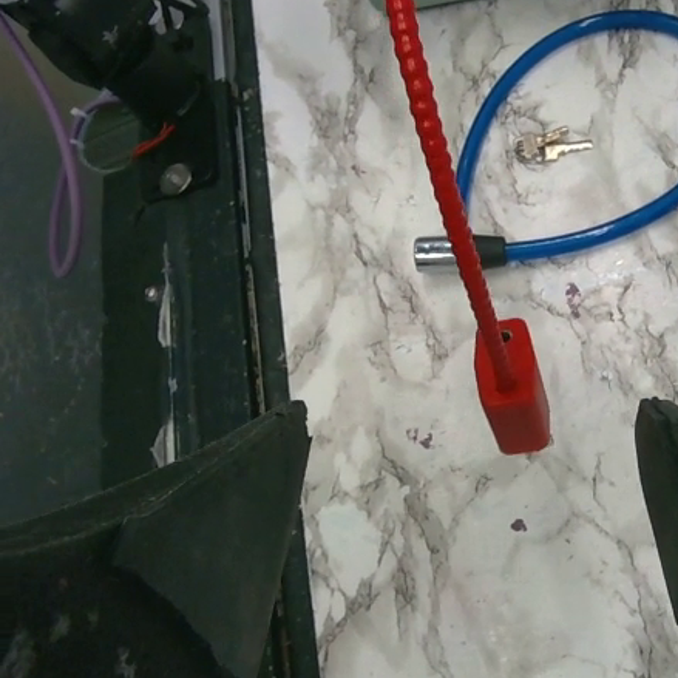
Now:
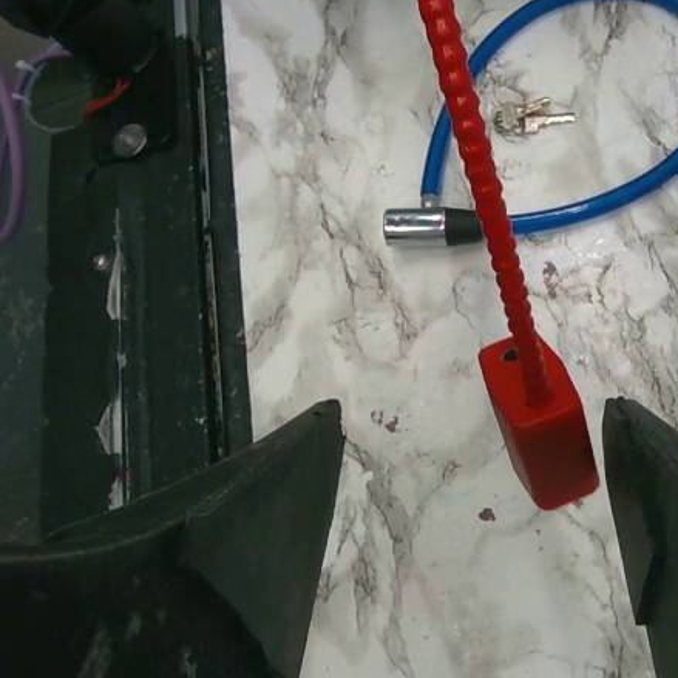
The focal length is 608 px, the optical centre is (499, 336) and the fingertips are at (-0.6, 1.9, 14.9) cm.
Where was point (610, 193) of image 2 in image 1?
[629, 216]
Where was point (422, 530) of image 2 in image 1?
[457, 541]
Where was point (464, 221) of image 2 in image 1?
[489, 247]
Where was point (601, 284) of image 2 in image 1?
[622, 304]
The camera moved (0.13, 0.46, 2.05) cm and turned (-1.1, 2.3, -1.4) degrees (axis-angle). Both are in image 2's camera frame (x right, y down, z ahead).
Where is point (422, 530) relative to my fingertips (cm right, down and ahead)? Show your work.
Match in image 1: (457, 541)
Lens distortion: small
Corrected for the turn = (457, 541) rotated by (1.1, -2.3, 1.4) degrees = (428, 527)
Shift in x = 428 - 422 = 6 px, too small to triangulate
Estimated depth: about 34.8 cm
Right of the camera = (x - centre x) * depth / focal length = (422 - 499) * 34.8 / 608 = -4.4 cm
Down from the camera = (y - centre y) * depth / focal length = (530 - 336) * 34.8 / 608 = 11.1 cm
From the fingertips = (right, down, depth) - fingertips = (-4.4, 11.1, 34.8) - (-0.6, 1.9, 14.9) = (-3.8, 9.2, 19.9) cm
Would the fingertips close on that exact spot? no
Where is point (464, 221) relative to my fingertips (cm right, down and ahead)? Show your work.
Match in image 1: (489, 247)
Lens distortion: small
Corrected for the turn = (489, 247) rotated by (1.1, -2.3, 1.4) degrees = (467, 234)
Shift in y = 234 - 221 = 13 px
Pixels from centre = 234 - 336 = -102 px
Depth = (focal length * move down - pixels from centre * move ahead) / shift = (608 * 0.46 - (-102) * 2.05) / 13 = (279.68 - (-209.1)) / 13 = 488.78 / 13 = 37.6 cm
Right of the camera = (x - centre x) * depth / focal length = (464 - 499) * 37.6 / 608 = -2.2 cm
Down from the camera = (y - centre y) * depth / focal length = (221 - 336) * 37.6 / 608 = -7.1 cm
From the fingertips = (right, down, depth) - fingertips = (-2.2, -7.1, 37.6) - (-0.6, 1.9, 14.9) = (-1.6, -9.0, 22.7) cm
Would the fingertips close on that exact spot? no
